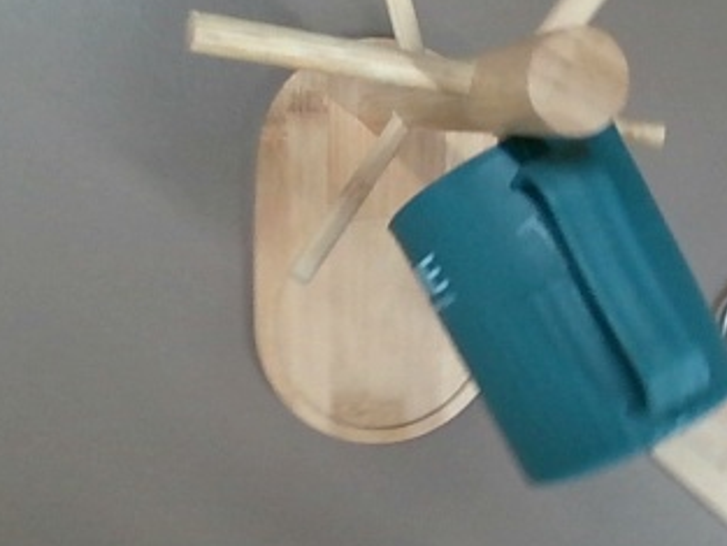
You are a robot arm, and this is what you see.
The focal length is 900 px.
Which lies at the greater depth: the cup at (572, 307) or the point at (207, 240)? The point at (207, 240).
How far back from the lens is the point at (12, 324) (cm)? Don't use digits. Forty-seven centimetres.
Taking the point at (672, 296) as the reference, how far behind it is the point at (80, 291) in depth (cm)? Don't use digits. Twenty-four centimetres.
